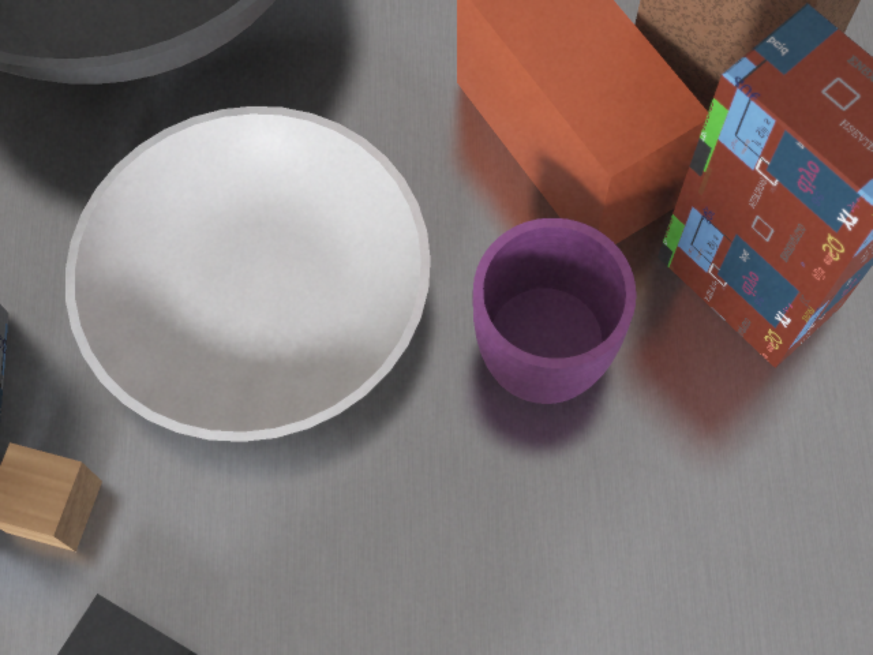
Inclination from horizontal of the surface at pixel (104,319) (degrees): 47 deg
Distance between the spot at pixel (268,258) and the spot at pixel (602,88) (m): 0.123 m
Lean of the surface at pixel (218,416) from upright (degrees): 45 deg
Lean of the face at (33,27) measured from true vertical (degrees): 90 deg
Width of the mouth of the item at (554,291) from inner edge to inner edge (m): 0.041 m
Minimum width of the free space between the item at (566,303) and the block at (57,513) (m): 0.123 m
